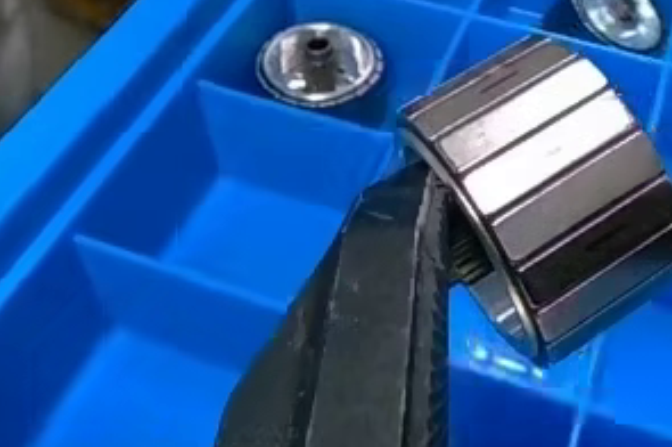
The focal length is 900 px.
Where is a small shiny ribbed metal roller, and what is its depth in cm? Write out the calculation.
Pixel: (563, 188)
Edge pixels: (472, 70), (617, 315)
Span in pixels = sqrt((617 - 472)**2 + (315 - 70)**2) = 285 px
Physical span ~ 3.2 cm
Depth = focal length * physical span / span in pixels = 900 * 3.2 / 285 = 10.1 cm
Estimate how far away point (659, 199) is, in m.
0.10
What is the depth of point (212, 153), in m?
0.23
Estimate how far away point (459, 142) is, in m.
0.10
